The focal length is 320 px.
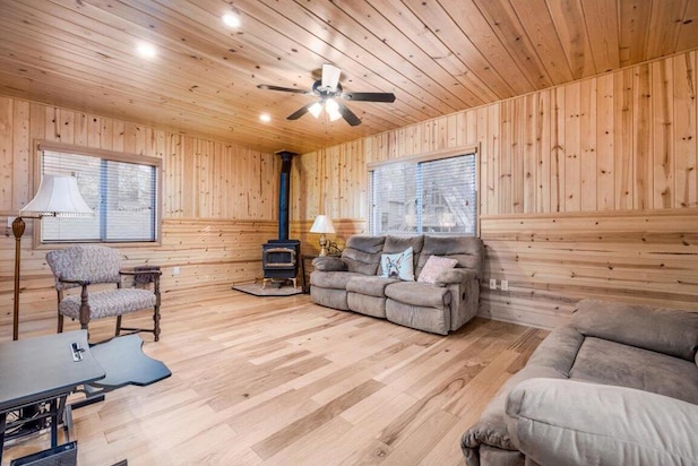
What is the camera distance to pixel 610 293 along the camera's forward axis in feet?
9.83

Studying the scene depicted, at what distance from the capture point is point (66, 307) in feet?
9.04

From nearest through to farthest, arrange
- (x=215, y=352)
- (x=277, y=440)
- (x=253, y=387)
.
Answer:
(x=277, y=440) < (x=253, y=387) < (x=215, y=352)

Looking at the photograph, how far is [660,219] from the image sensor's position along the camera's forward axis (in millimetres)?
2759

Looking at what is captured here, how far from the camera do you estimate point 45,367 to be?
1.32 metres

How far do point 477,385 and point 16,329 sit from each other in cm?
352

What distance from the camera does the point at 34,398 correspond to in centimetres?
110

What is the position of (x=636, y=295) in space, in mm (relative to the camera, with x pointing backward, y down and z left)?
(-2866, 575, -2635)

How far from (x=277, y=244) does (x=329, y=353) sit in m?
2.95

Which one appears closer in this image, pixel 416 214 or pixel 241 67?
pixel 241 67

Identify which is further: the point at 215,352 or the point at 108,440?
the point at 215,352

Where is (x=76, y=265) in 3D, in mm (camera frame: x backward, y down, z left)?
(-3026, 304, 2573)

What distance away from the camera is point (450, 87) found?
11.0 ft

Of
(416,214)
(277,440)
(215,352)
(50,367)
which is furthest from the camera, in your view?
(416,214)

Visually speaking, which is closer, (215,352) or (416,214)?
(215,352)

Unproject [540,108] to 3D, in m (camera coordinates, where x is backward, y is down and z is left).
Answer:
(-3.40, -1.36, -2.08)

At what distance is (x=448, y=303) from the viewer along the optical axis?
3.12 meters

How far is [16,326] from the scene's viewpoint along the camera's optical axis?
2.51 metres

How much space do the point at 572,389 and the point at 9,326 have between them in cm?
514

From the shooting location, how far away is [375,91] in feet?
11.2

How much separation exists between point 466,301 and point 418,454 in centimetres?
207

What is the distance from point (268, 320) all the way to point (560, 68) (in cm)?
393

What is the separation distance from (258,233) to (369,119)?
311cm
